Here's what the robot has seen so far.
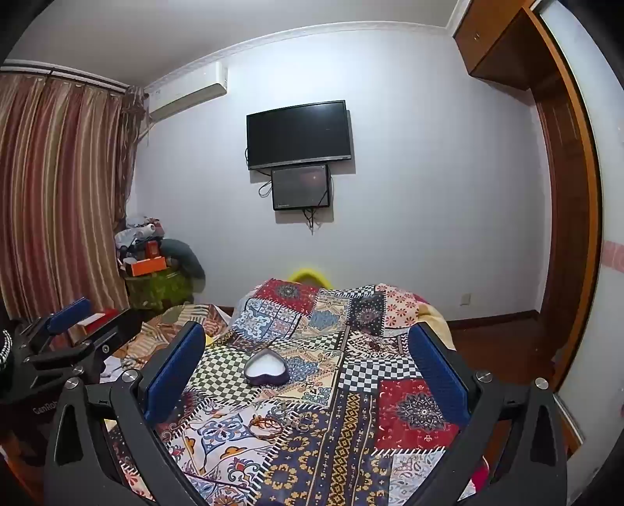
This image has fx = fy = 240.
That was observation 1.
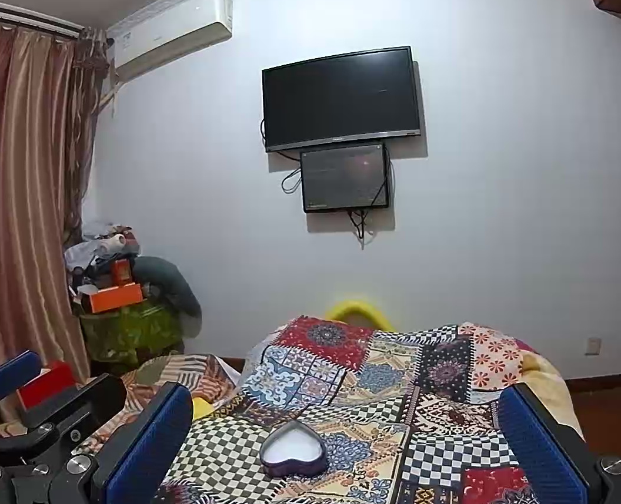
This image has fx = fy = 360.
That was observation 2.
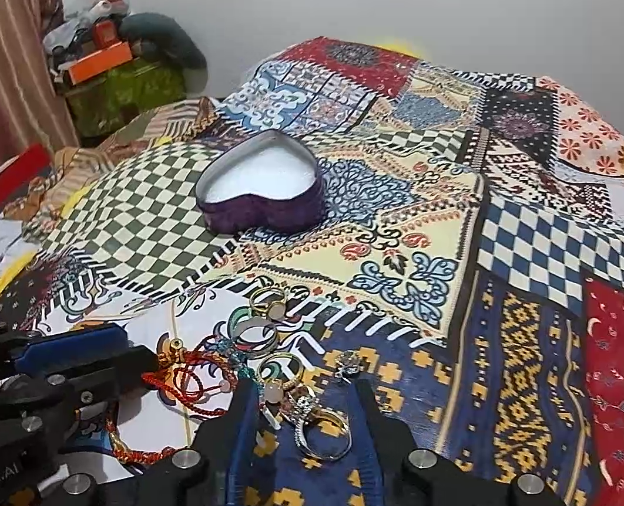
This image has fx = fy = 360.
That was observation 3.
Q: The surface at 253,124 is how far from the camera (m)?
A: Somewhere near 0.51m.
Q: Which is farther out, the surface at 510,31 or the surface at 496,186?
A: The surface at 510,31 is more distant.
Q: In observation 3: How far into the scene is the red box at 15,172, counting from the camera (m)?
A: About 0.90m from the camera.
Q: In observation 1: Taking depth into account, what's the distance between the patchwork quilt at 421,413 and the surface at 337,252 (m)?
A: ~1.39m
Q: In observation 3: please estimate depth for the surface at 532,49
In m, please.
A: Depth: 1.00m.
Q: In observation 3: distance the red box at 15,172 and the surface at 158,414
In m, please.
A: Best guess: 1.27m.
